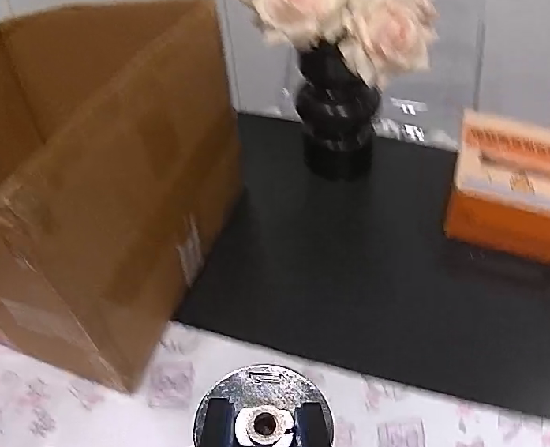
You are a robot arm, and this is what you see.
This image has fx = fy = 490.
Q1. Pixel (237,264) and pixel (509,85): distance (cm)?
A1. 107.2 centimeters

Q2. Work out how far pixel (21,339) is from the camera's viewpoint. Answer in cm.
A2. 37.7 centimeters

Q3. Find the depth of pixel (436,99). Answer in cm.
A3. 111.0 centimeters

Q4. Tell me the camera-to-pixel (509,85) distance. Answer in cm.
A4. 118.5 centimeters

